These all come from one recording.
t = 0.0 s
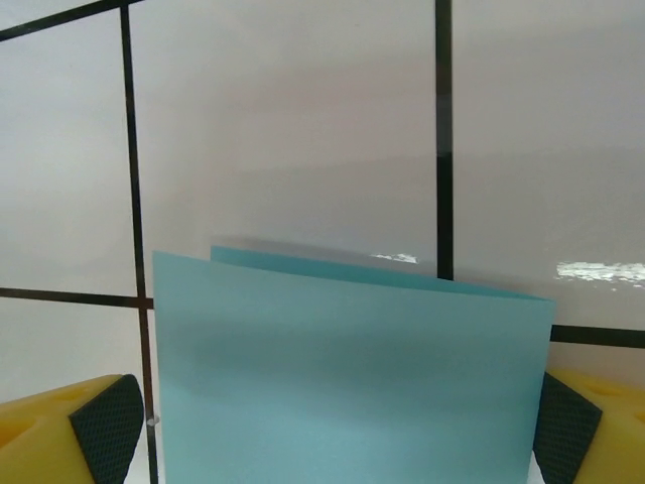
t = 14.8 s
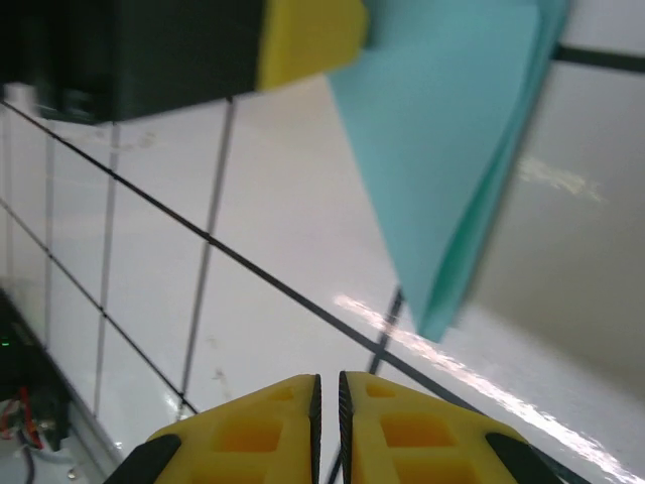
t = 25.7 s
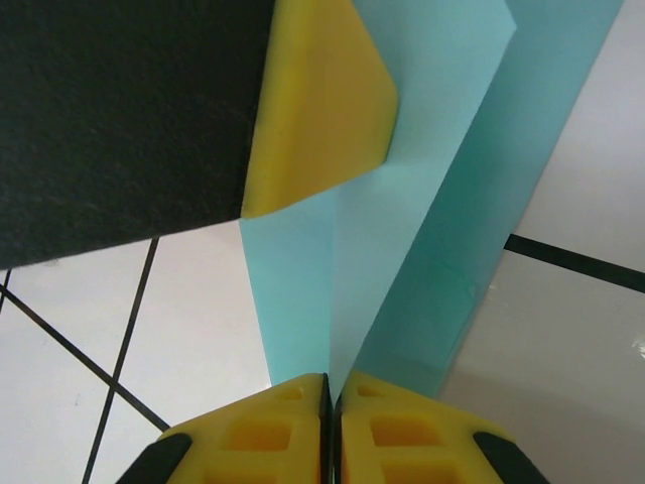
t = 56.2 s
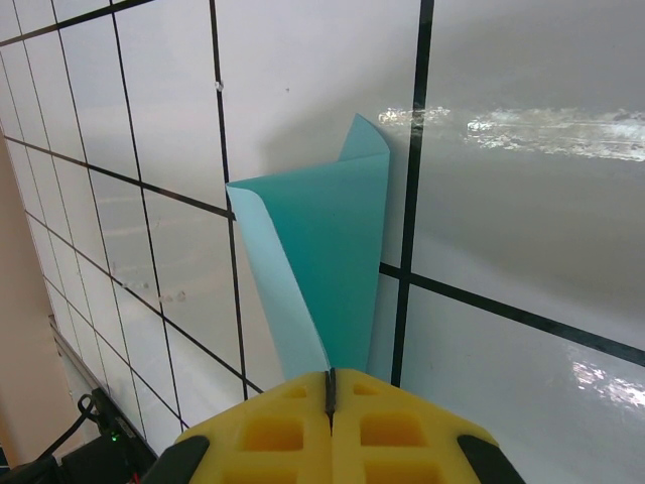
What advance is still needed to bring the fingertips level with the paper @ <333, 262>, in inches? 2.6 inches.
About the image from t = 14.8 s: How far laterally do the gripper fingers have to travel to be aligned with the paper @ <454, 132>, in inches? 1.4 inches to the right.
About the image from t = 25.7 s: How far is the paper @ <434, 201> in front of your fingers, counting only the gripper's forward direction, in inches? 1.1 inches.
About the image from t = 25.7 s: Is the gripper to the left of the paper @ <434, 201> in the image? Yes.
